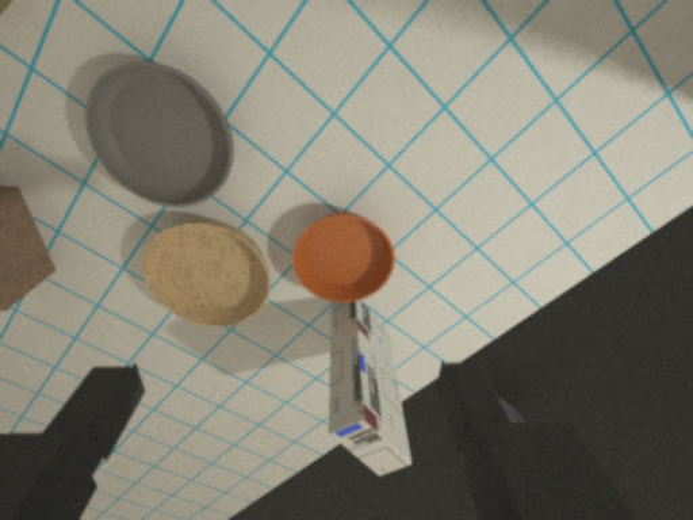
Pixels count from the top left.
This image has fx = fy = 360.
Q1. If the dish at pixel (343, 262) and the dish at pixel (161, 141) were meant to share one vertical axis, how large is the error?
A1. 13.3 centimetres

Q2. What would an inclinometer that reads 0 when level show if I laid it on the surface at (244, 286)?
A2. 0 degrees

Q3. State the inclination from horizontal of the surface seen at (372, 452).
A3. 0 degrees

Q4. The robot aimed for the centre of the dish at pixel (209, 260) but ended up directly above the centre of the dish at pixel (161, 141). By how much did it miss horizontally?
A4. 9.4 centimetres

